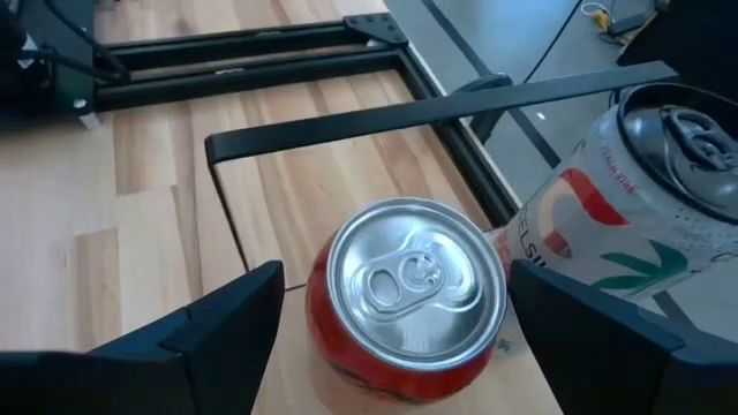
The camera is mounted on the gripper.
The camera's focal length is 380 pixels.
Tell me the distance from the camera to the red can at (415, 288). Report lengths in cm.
10.9 cm

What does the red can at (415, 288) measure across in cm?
5.8 cm

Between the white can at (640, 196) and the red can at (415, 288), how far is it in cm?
6.7 cm

